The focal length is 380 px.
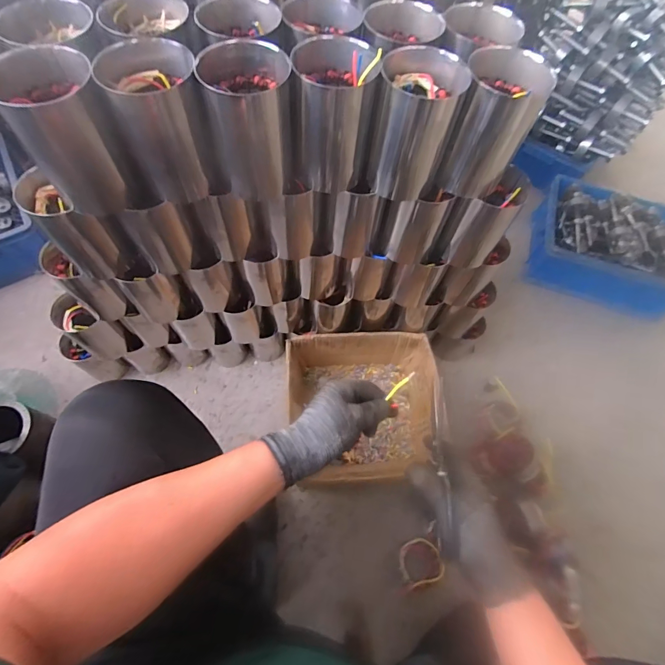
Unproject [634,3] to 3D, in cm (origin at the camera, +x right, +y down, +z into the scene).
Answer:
(69.5, -75.7, 86.6)

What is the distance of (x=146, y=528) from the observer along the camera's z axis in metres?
0.300

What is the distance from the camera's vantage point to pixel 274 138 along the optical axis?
0.413m

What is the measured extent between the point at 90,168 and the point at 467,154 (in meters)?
0.428

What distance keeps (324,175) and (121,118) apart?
0.223m

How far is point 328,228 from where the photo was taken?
1.841 ft

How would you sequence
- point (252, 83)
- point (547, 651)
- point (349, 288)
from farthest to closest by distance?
point (349, 288), point (252, 83), point (547, 651)

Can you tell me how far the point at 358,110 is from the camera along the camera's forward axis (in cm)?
40.0

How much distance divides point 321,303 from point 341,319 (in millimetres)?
66

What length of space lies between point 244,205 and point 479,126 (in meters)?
0.305

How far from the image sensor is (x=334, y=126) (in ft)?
1.365

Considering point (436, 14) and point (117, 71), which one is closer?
point (117, 71)

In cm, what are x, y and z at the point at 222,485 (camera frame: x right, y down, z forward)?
(-10.2, 14.3, 35.1)

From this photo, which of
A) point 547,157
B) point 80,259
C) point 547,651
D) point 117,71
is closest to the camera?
point 547,651

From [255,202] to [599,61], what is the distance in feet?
3.154

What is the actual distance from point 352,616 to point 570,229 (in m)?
1.014

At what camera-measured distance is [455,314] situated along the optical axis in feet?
2.565

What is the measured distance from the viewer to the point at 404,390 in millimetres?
885

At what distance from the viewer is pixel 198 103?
1.224 feet

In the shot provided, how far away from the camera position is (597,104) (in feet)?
3.149

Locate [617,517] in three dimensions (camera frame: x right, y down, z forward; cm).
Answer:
(63.6, 41.3, 83.9)

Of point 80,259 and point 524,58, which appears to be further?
point 80,259

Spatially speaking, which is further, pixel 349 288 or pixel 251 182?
pixel 349 288
